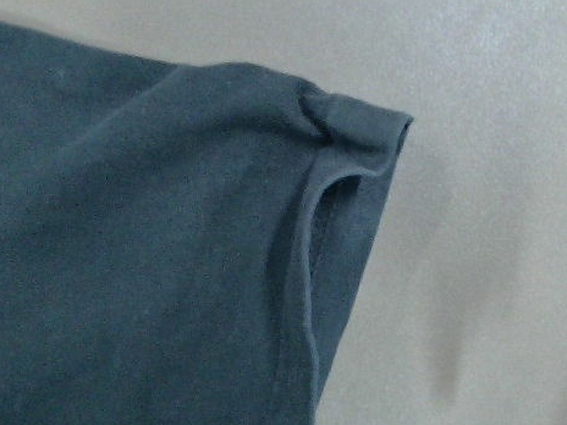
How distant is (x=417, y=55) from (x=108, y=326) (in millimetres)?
135

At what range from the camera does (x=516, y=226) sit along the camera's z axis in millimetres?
186

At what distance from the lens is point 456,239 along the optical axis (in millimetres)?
185

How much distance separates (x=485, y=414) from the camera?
184 mm

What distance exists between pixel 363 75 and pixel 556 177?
7.4cm

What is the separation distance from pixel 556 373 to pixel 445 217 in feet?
0.21

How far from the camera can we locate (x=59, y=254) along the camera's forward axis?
0.616 feet

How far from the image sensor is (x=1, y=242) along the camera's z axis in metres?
0.19

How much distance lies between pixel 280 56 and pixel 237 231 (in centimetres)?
5.9

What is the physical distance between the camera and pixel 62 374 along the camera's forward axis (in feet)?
0.61

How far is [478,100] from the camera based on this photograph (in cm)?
18.6

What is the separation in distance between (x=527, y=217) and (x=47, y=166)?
0.16 metres

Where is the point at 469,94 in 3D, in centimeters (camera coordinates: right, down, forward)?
(6.3, -4.0, 18.7)

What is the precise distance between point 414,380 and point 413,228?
5.0cm

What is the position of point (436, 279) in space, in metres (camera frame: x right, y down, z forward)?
(0.051, 0.022, 0.185)

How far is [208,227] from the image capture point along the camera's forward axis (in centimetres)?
18.8

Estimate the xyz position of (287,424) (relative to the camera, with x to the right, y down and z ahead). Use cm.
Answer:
(0.1, 6.7, 17.8)

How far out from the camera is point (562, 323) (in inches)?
7.30
